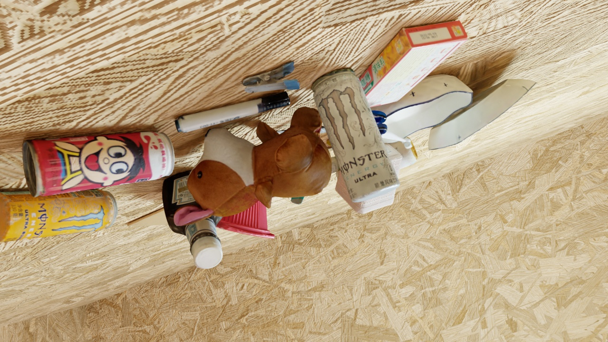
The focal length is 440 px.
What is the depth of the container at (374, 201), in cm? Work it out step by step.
Opposite edges: (337, 193), (401, 156)
Physical span ≈ 13.8 cm
Span in the image = √((401 - 337)² + (193 - 156)²) = 74 px
Depth = focal length × physical span / span in the image = 440 × 13.8 / 74 = 82.1 cm
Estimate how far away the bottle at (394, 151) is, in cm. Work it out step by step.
Opposite edges: (333, 156), (417, 158)
Physical span ≈ 19.6 cm
Span in the image = √((417 - 333)² + (158 - 156)²) = 84 px
Depth = focal length × physical span / span in the image = 440 × 19.6 / 84 = 102.7 cm
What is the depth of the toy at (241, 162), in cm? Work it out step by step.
Opposite edges: (177, 211), (331, 173)
Physical span ≈ 19.8 cm
Span in the image = √((331 - 177)² + (211 - 173)²) = 159 px
Depth = focal length × physical span / span in the image = 440 × 19.8 / 159 = 54.8 cm
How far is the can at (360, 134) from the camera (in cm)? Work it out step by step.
Opposite edges: (330, 72), (377, 196)
Physical span ≈ 15.3 cm
Span in the image = √((377 - 330)² + (196 - 72)²) = 133 px
Depth = focal length × physical span / span in the image = 440 × 15.3 / 133 = 50.6 cm
